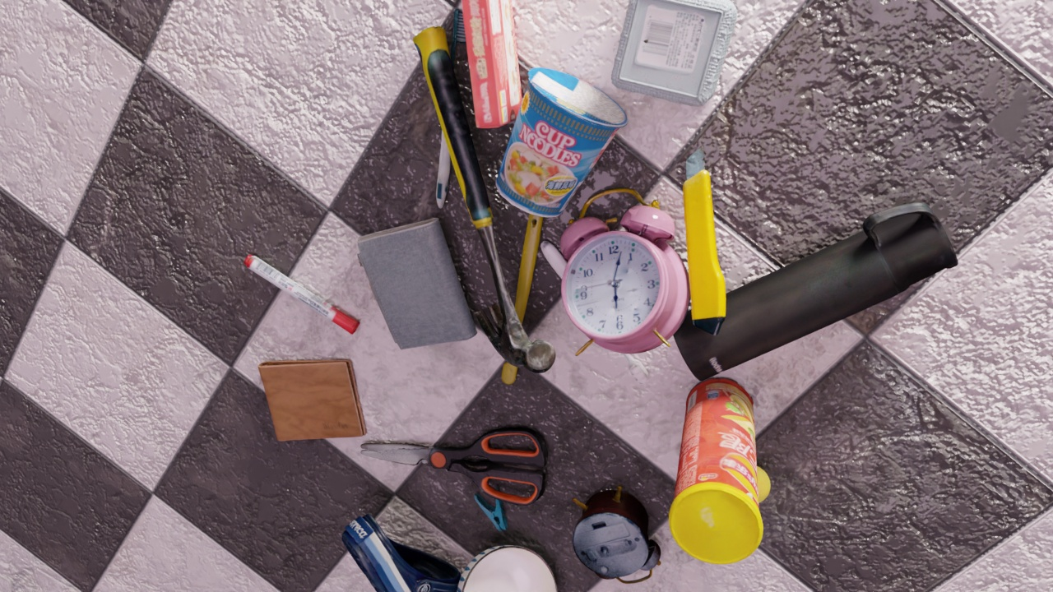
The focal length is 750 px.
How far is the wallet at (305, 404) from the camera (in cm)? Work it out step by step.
Edges: (266, 400), (359, 400)
Physical span across the line of sight ≈ 10.9 cm
Span in pixels = 359 − 266 = 93 px
Depth = focal length × physical span / span in pixels = 750 × 10.9 / 93 = 87.9 cm
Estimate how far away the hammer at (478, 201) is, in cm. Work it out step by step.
Edges: (414, 36), (530, 371)
Physical span across the line of sight ≈ 33.6 cm
Span in pixels = √((530 − 414)² + (371 − 36)²) = 355 px
Depth = focal length × physical span / span in pixels = 750 × 33.6 / 355 = 71.0 cm
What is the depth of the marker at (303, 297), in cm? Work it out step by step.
Edges: (244, 257), (357, 328)
Physical span across the line of sight ≈ 14.8 cm
Span in pixels = √((357 − 244)² + (328 − 257)²) = 133 px
Depth = focal length × physical span / span in pixels = 750 × 14.8 / 133 = 83.5 cm
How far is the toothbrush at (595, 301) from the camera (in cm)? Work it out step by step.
Edges: (542, 253), (664, 254)
Physical span across the line of sight ≈ 12.5 cm
Span in pixels = √((664 − 542)² + (254 − 253)²) = 122 px
Depth = focal length × physical span / span in pixels = 750 × 12.5 / 122 = 76.8 cm
